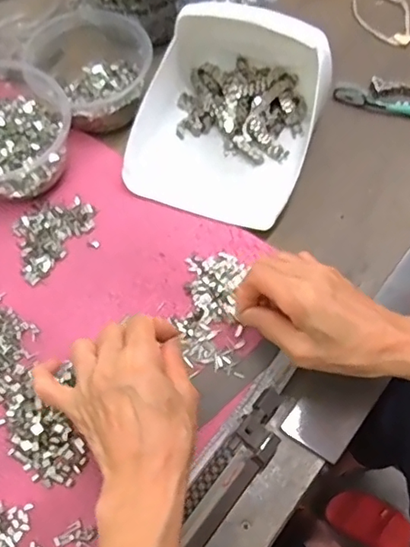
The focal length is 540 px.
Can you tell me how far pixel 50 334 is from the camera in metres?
0.44

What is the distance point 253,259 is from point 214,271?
0.115 ft

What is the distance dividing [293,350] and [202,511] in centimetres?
12.8

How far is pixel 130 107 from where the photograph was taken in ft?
1.76

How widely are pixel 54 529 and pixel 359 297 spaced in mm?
267

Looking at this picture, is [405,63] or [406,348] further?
[405,63]

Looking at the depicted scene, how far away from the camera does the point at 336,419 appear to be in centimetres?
39.6

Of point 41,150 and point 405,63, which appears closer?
point 41,150

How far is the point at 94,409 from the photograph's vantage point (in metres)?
0.33

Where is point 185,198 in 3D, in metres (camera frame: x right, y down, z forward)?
(-0.016, -0.064, 0.500)

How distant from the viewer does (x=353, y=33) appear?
625 mm

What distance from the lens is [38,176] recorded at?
1.613 feet

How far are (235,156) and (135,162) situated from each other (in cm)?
9.2

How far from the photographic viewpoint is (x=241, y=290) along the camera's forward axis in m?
0.40

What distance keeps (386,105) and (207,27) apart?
18.6 centimetres

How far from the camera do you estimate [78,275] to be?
1.539 ft

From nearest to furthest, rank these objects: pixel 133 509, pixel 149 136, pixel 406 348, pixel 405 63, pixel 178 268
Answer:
pixel 133 509 → pixel 406 348 → pixel 178 268 → pixel 149 136 → pixel 405 63

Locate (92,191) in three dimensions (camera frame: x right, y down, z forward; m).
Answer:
(-0.098, -0.070, 0.506)

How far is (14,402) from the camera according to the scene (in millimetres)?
410

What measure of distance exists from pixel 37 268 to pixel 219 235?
6.11 inches

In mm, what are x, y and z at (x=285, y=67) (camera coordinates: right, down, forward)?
(79, -194, 545)

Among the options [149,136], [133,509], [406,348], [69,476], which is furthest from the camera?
[149,136]

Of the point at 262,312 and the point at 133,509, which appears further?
the point at 262,312
